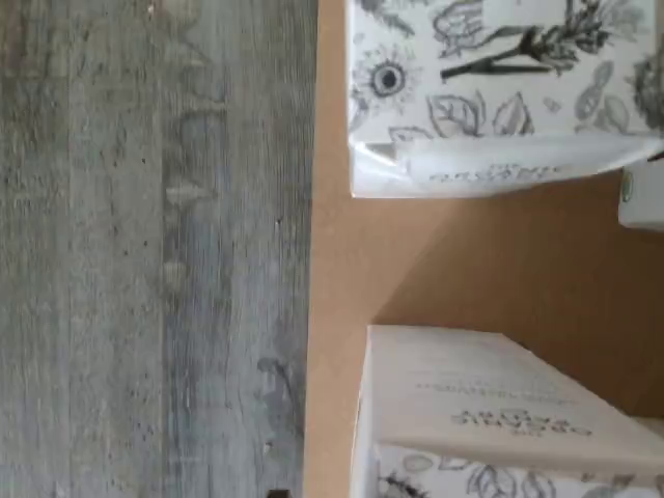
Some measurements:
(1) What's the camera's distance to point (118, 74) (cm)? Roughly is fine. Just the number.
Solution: 37
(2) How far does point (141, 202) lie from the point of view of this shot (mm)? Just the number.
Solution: 371
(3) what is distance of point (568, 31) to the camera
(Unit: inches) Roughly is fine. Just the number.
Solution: 4
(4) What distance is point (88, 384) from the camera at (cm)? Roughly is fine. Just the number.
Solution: 38
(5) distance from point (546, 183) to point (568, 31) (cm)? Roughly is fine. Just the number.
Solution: 19
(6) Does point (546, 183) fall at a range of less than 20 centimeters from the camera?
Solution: No
